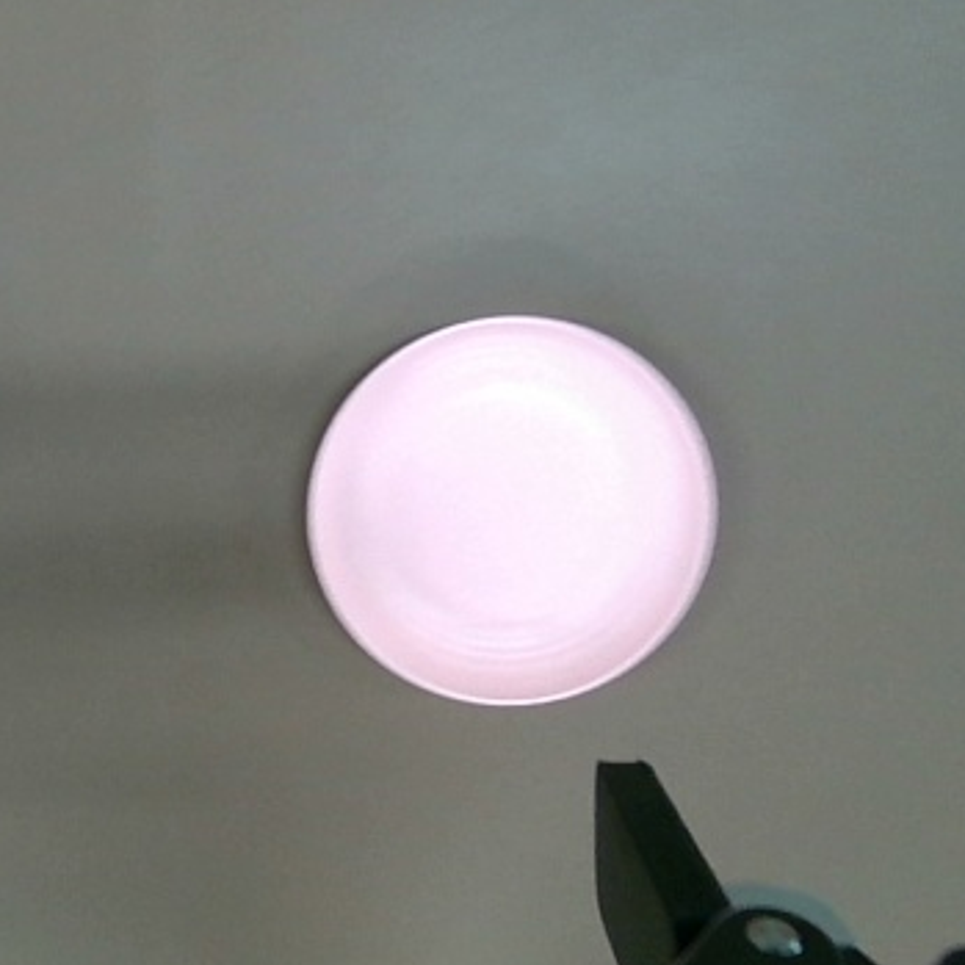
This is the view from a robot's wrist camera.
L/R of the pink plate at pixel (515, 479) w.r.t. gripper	right
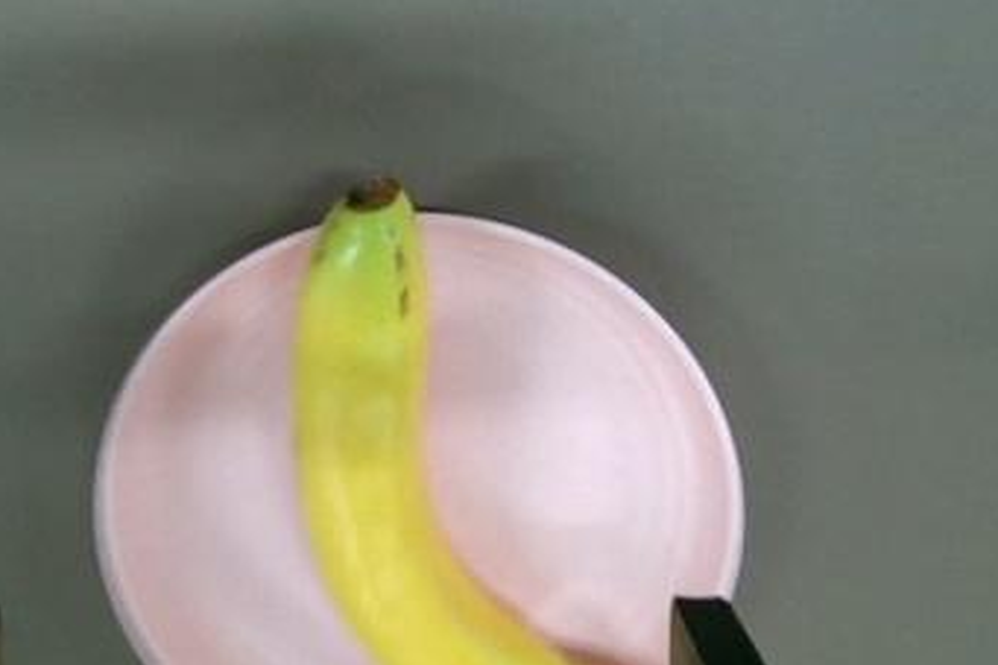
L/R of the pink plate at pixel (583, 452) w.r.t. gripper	right
